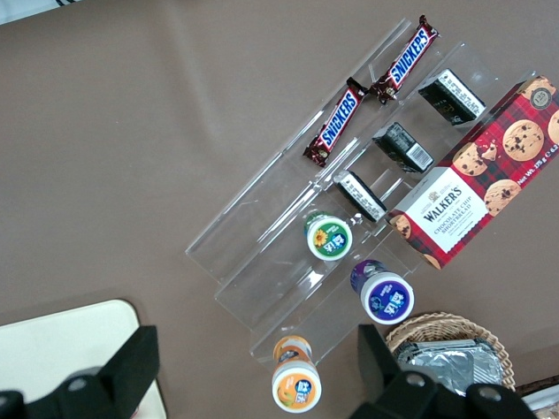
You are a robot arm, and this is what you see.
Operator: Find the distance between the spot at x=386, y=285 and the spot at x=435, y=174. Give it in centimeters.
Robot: About 14.6 centimeters
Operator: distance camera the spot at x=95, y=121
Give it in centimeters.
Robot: About 55.8 centimeters
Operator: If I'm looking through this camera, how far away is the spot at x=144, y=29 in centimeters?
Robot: About 54.7 centimeters
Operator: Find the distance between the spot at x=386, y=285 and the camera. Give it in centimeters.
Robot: About 37.0 centimeters
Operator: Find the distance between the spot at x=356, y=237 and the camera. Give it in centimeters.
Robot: About 52.4 centimeters
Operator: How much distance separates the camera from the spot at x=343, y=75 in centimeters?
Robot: About 56.0 centimeters
